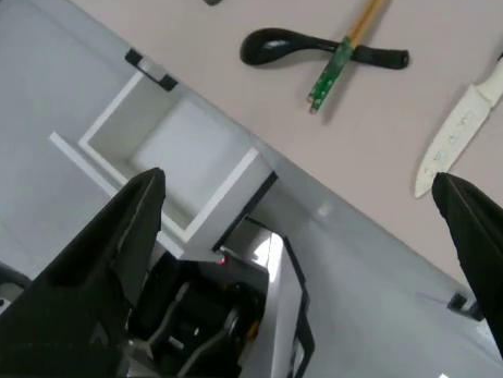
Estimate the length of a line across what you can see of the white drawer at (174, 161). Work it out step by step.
Physical span ~ 34.4 cm
Opposite edges: (112, 102), (235, 218)
Span in the image = sqrt((235 - 112)**2 + (218 - 102)**2) = 169 px
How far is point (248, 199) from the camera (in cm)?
77.1
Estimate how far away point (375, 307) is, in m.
1.01
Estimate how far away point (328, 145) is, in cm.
32.4
